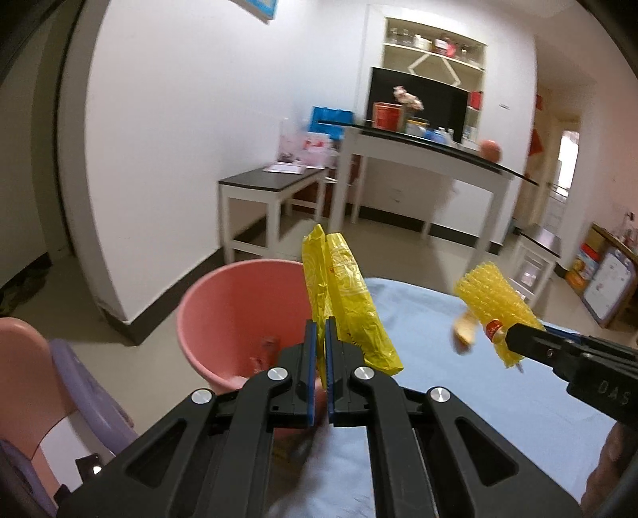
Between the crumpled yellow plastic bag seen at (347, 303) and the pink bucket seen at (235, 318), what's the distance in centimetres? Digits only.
28.7
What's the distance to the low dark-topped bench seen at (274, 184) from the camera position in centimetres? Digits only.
103.5
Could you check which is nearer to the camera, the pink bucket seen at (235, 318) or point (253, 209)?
pink bucket seen at (235, 318)
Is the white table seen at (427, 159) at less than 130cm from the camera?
Yes
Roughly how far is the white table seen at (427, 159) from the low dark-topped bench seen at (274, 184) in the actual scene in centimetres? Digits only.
64.2
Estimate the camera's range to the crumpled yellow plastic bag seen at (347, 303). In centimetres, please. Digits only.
13.3
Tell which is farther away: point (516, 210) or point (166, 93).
point (516, 210)
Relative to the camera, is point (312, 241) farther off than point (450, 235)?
No
